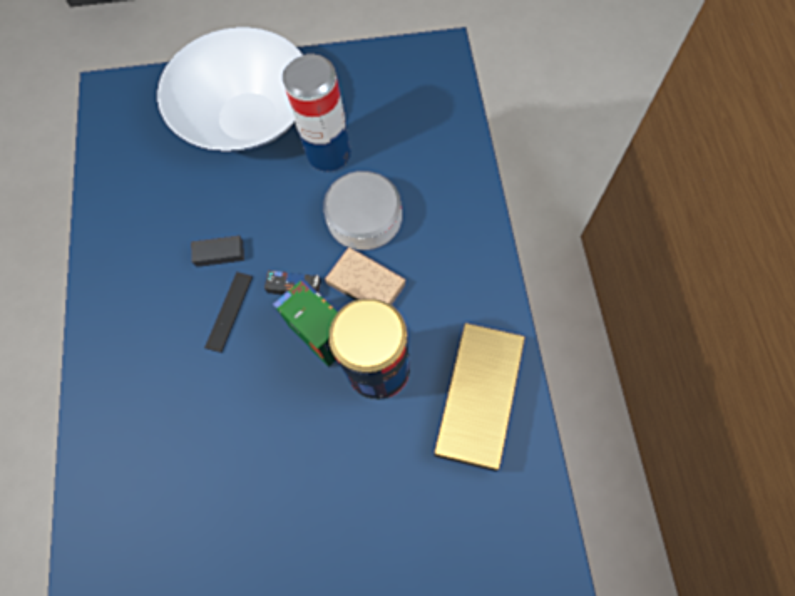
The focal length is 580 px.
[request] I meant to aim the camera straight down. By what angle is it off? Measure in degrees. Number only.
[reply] 22
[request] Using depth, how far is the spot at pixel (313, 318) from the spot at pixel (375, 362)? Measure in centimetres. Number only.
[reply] 10.2
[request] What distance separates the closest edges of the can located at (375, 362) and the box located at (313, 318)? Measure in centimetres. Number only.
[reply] 0.5
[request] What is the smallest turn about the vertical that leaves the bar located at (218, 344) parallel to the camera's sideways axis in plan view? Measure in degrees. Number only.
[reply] 74
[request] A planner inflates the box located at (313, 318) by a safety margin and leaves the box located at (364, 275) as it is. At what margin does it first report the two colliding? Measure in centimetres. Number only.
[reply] 2.6
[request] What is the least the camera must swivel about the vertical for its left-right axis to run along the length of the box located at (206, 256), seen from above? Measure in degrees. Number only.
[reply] 7
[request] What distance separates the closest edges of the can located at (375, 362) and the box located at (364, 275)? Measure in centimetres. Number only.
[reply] 2.5
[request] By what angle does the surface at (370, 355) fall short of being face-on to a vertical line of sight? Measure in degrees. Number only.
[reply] 1
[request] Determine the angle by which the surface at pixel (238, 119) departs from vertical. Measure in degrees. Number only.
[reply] 90
